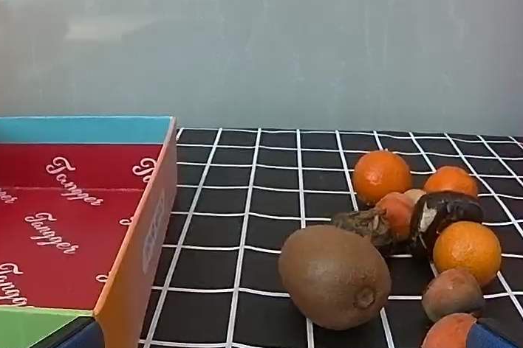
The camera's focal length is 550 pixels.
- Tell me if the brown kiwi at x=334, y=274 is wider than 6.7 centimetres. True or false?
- False.
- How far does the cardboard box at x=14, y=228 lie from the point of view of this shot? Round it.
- ~34 centimetres.
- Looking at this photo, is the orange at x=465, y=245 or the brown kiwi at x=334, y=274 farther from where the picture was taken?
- The orange.
